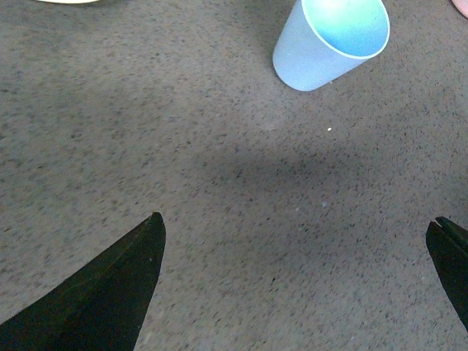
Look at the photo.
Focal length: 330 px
**Question:** How far are the gripper fingertips from the blue cup near (336,28)? Tell me briefly.
**Answer:** The straight-line distance between the gripper tips and the blue cup near (336,28) is 241 millimeters.

